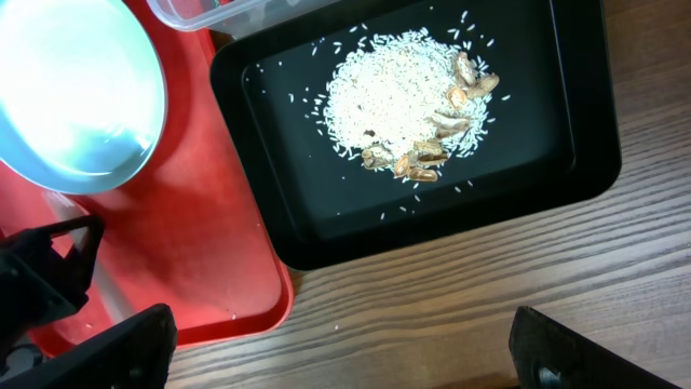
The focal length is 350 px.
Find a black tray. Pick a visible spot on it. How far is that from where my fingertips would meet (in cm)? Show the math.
Where the fingertips would meet: at (341, 322), depth ≈ 9.5 cm
Black tray: at (543, 165), depth ≈ 28.8 cm
Ahead = object depth - fingertip depth = 28.8 - 9.5 = 19.3 cm
Right of the fingertips ≈ 16.7 cm
Down from the fingertips ≈ -5.8 cm
Total distance = √(ahead² + right² + down²) = √(19.3² + 16.7² + (-5.8)²) = 26.2 cm
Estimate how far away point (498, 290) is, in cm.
32.2
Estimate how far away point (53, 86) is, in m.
0.31
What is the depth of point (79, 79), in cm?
30.4
